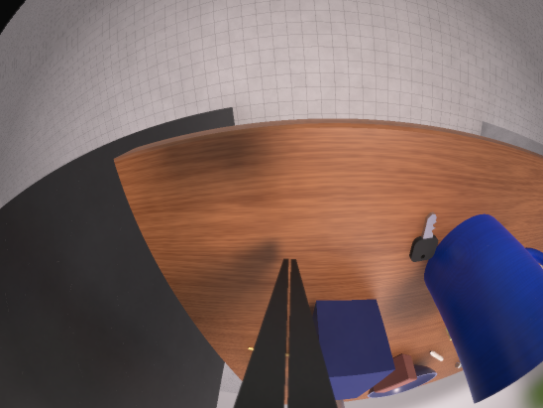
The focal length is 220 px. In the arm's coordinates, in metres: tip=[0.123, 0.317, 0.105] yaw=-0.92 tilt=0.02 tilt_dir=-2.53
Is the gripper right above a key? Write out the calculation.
Key: at (425, 241)
Spot straight below the gripper: (290, 237)
Gap right in the image ≈ 0.092 m
Gap up in the image ≈ 0.002 m
Image right, in the arm's axes = (cos(yaw), sin(yaw)) = (cos(-0.92), sin(-0.92)) = (0.606, -0.796)
Image up, in the arm's axes = (-sin(yaw), cos(yaw)) = (0.796, 0.606)
Move = gap right * image right + gap up * image up = 0.092 * (0.606, -0.796) + 0.002 * (0.796, 0.606) = (0.057, -0.072) m
Target = tip + move = (0.123, 0.317) + (0.057, -0.072) = (0.180, 0.245) m
Length of the move = sqrt(0.057^2 + (-0.072)^2) = 0.092 m
Lined up (within 0.02 m)? 0.092 >= 0.02, so no
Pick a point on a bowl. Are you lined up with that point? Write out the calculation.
Bowl: at (408, 386)
Spot straight below the gripper: (290, 237)
Gap right in the image ≈ 0.248 m
Gap up in the image ≈ -0.355 m
Image right, in the arm's axes = (cos(yaw), sin(yaw)) = (cos(-0.92), sin(-0.92)) = (0.606, -0.796)
Image up, in the arm's axes = (-sin(yaw), cos(yaw)) = (0.796, 0.606)
Move = gap right * image right + gap up * image up = 0.248 * (0.606, -0.796) + (-0.355) * (0.796, 0.606) = (-0.132, -0.413) m
Target = tip + move = (0.123, 0.317) + (-0.132, -0.413) = (-0.009, -0.096) m
Length of the move = sqrt((-0.132)^2 + (-0.413)^2) = 0.434 m
Lined up (within 0.02 m)? 0.434 >= 0.02, so no
